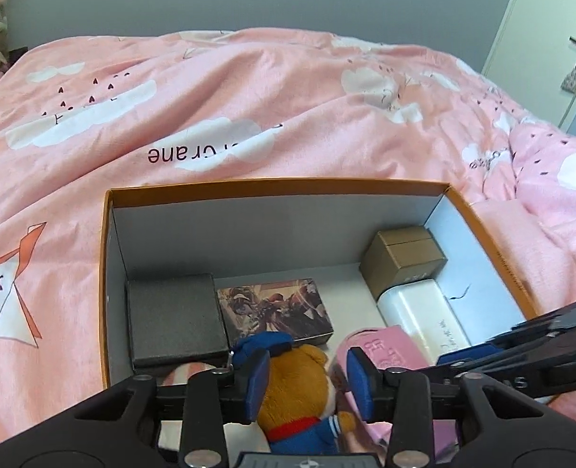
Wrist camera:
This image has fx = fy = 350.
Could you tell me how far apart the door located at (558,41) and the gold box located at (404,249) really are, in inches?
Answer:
91.3 in.
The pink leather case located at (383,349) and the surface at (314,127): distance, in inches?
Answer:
12.3 in.
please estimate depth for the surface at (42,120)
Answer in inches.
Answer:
15.6 in.
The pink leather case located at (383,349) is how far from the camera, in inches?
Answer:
9.5 in.
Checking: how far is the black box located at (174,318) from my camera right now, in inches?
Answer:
9.8 in.
